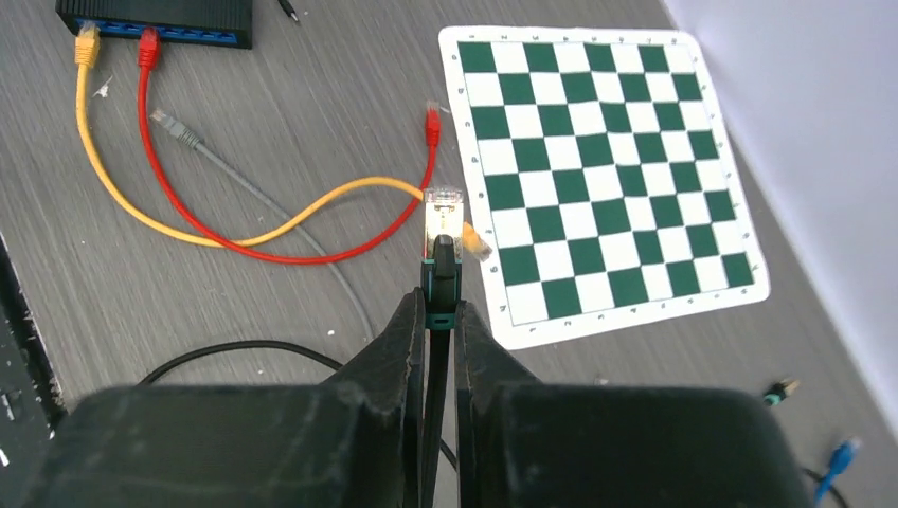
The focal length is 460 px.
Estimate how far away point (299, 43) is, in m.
0.432
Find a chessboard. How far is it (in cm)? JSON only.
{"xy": [609, 209], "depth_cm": 47.8}
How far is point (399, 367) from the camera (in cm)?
8.6
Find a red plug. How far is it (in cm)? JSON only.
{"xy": [150, 42], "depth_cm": 37.9}
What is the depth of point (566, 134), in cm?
48.4
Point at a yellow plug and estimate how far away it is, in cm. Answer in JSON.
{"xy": [88, 36], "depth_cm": 36.9}
